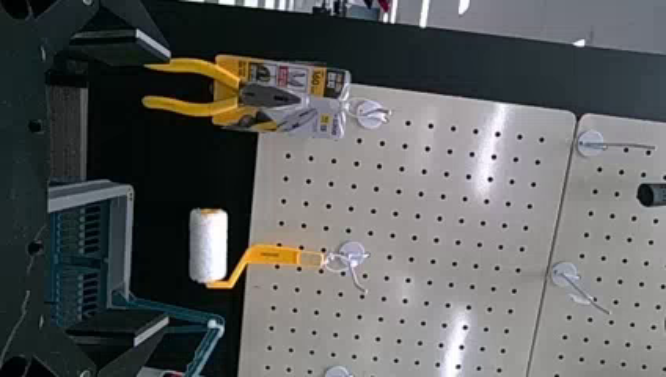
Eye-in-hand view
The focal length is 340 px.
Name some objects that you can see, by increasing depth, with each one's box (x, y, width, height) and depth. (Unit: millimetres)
- yellow-handled pliers: [141, 58, 159, 58]; 336 mm
- white paint roller: [188, 209, 40, 74]; 382 mm
- white hook: [342, 97, 51, 32]; 419 mm
- white hook: [576, 130, 81, 27]; 428 mm
- white pegboard: [239, 85, 336, 292]; 438 mm
- white hook: [324, 242, 47, 52]; 440 mm
- white pegboard: [531, 115, 135, 262]; 446 mm
- white hook: [551, 262, 60, 54]; 446 mm

